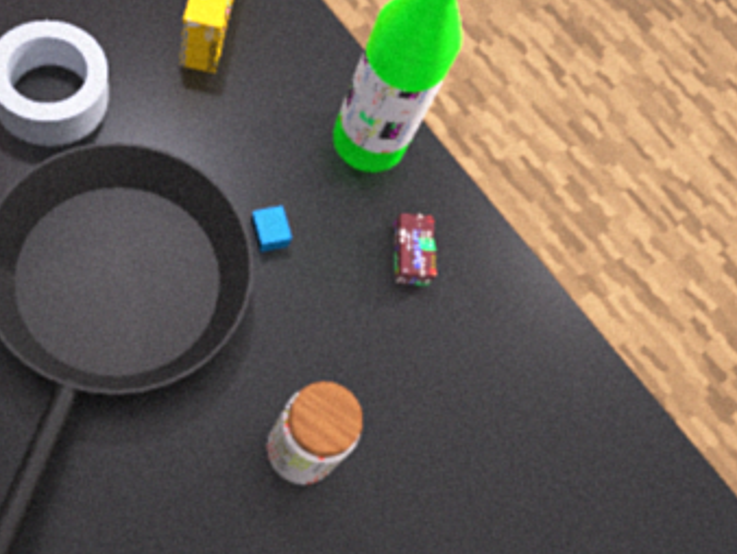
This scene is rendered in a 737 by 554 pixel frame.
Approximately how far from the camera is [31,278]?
2.826ft

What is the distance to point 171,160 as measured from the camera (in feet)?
2.94

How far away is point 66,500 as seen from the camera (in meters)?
0.80

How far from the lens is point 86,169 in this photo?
889 millimetres

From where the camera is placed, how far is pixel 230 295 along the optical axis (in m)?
0.88

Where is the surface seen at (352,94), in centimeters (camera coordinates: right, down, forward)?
(-1.6, -17.2, 91.2)

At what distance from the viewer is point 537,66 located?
2.03m

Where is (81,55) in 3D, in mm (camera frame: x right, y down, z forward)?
(-277, -214, 915)

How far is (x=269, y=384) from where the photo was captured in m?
0.88

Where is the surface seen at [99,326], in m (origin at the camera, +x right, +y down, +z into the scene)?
(-0.242, 0.044, 0.860)

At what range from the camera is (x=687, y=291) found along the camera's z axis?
1.90 metres

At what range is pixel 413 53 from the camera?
81.1 cm
